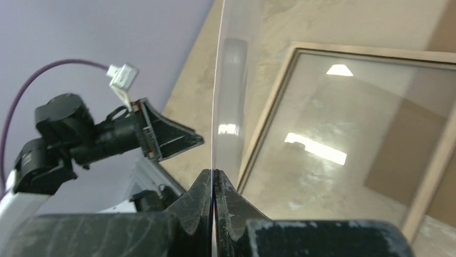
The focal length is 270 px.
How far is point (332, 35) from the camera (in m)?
0.571
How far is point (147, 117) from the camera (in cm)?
41.4
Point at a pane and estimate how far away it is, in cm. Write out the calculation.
Pixel: (360, 118)
Endpoints: (277, 108), (425, 167)
Size in the image = sqrt((425 - 277)^2 + (167 - 108)^2) = 159 px
Real size: about 29.0 cm
Depth = focal length * real size / size in the image = 270 * 29.0 / 159 = 49.2 cm
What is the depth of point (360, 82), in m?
0.509
